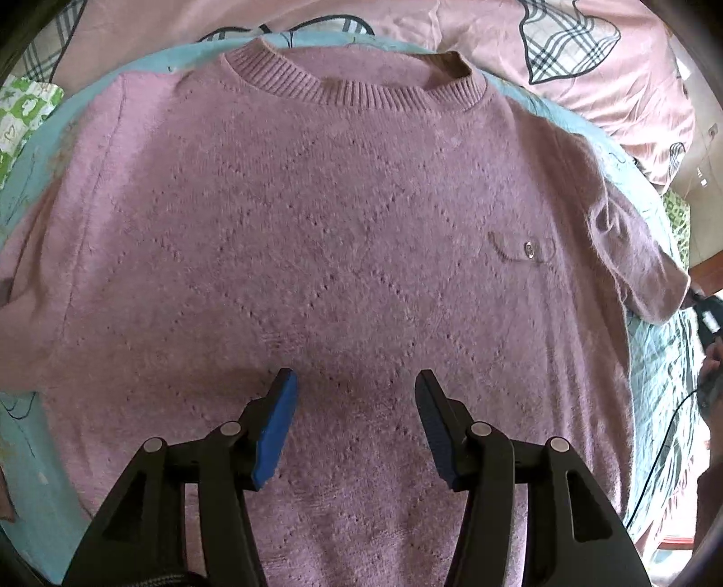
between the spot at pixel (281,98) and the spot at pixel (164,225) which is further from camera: The farther one is the spot at pixel (281,98).
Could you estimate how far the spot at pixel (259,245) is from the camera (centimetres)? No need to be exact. It's 13 cm away.
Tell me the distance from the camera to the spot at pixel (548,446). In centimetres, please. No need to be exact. 7 cm or so.
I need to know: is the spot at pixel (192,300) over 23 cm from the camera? No
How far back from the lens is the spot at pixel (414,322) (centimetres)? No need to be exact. Somewhere near 14 cm.
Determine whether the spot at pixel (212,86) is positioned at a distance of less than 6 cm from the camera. No
